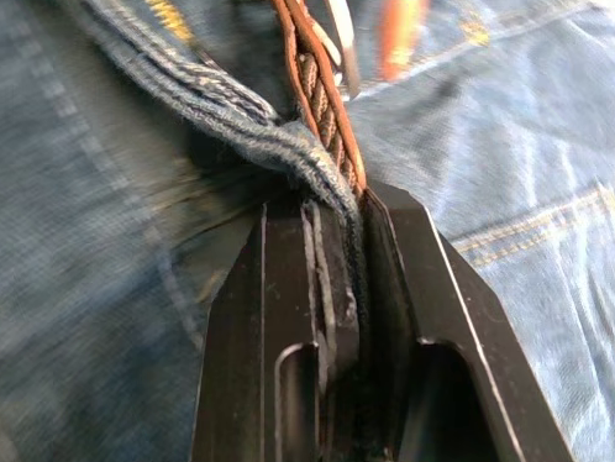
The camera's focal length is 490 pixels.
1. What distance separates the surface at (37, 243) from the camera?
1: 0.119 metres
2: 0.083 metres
2
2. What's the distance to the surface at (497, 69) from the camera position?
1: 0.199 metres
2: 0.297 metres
1
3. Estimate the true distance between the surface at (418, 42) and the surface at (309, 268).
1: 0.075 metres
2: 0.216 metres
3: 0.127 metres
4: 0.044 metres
3
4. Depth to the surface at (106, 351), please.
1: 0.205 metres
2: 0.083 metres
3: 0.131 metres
2
